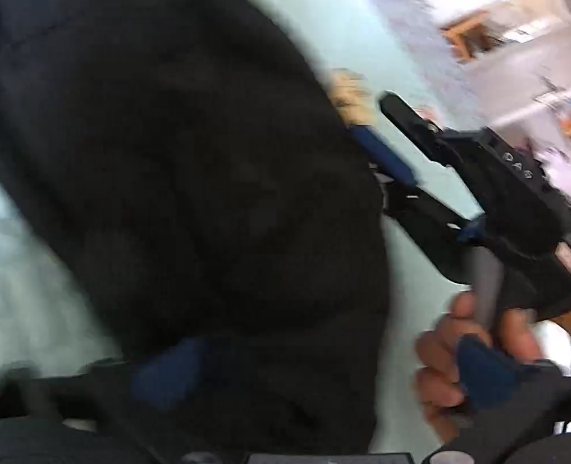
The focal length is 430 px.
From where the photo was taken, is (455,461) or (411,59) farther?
(411,59)

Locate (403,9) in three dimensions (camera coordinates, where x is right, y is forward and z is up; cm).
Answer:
(24.9, 82.7, 49.4)

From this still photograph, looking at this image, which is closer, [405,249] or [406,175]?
[406,175]

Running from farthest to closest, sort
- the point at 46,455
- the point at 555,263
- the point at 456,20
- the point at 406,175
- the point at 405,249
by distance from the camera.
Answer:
the point at 456,20, the point at 405,249, the point at 406,175, the point at 555,263, the point at 46,455

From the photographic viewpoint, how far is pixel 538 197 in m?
0.206

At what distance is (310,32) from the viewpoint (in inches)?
13.31

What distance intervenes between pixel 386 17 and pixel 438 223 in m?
0.500

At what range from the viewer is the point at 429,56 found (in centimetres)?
86.8

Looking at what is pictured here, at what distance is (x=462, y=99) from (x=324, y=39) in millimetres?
802

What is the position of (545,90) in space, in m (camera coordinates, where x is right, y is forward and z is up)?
(1.630, 2.251, 0.921)

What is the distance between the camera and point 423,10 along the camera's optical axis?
117.7 centimetres

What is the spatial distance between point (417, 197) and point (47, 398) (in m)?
0.250

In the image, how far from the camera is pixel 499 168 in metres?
0.214

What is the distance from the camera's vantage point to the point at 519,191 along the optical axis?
0.698 ft

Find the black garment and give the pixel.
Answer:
(163, 163)

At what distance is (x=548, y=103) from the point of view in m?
2.193

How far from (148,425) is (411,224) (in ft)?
0.792

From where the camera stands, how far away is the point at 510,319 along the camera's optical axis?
225mm
